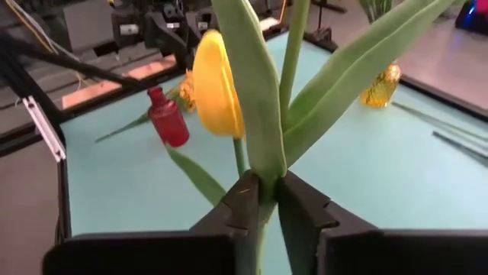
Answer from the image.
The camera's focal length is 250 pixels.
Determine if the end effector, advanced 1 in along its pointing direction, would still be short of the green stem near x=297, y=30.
no
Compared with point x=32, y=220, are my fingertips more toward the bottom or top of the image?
top
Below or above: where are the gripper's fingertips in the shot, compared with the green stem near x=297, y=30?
below
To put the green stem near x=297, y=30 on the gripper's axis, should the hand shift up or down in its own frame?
up
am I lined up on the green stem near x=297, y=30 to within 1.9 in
no
